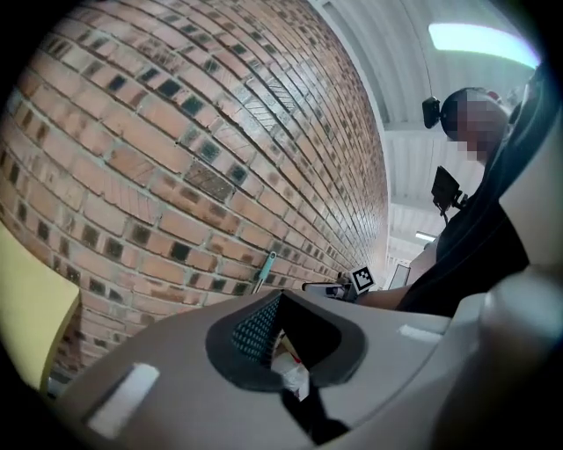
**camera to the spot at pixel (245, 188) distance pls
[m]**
0.349 metres, roughly.

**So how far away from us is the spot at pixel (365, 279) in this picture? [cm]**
30.7 centimetres, roughly.

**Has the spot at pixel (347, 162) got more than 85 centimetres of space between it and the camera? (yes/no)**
No

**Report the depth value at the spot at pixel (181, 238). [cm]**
Estimated at 27.0 centimetres.

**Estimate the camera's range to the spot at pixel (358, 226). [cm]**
That's 102.4 centimetres.

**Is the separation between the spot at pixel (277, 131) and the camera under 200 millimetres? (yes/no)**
No

